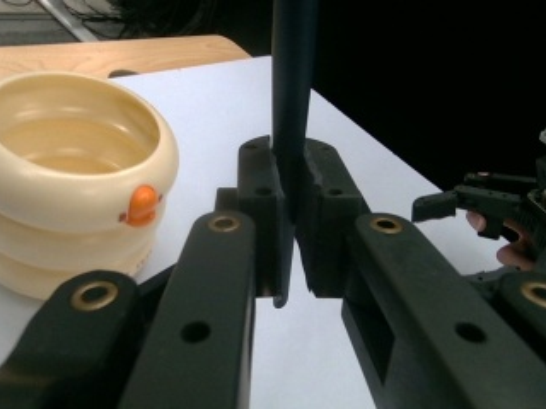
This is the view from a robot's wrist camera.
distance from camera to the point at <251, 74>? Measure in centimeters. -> 51.4 centimeters
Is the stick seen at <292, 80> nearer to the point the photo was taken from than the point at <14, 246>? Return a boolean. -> true
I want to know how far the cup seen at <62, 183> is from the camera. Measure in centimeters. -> 15.0 centimeters
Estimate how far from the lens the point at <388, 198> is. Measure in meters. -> 0.442 meters
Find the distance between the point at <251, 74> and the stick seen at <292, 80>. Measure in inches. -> 17.8 inches
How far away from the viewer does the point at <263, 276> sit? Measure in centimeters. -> 9.1 centimeters
